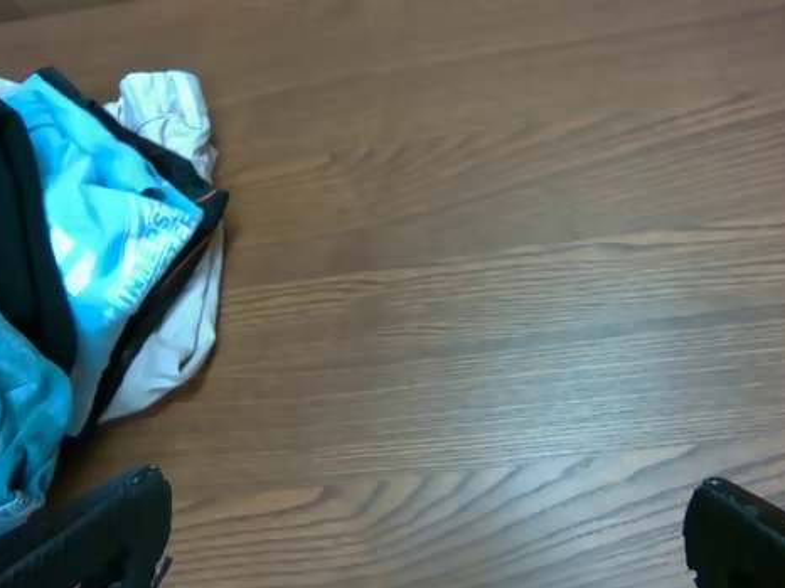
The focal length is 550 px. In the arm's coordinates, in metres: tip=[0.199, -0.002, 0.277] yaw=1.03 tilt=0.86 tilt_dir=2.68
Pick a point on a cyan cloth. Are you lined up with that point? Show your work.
Cyan cloth: pixel (122, 219)
Spot straight below the gripper: (470, 528)
Error right in the picture ≈ -0.214 m
Error up in the picture ≈ 0.176 m
Picture right, in the arm's axes = (cos(yaw), sin(yaw)) = (cos(1.03), sin(1.03)) = (0.515, 0.857)
Picture up, in the arm's axes = (-sin(yaw), cos(yaw)) = (-0.857, 0.515)
Move = error right × picture right + error up × picture up = -0.214 × (0.515, 0.857) + 0.176 × (-0.857, 0.515) = (-0.261, -0.093) m
Goal = tip + move = (0.199, -0.002) + (-0.261, -0.093) = (-0.062, -0.095) m
Distance to move = √((-0.261)² + (-0.093)²) = 0.277 m
Lined up (within 0.02 m)? 0.277 ≥ 0.02, so no
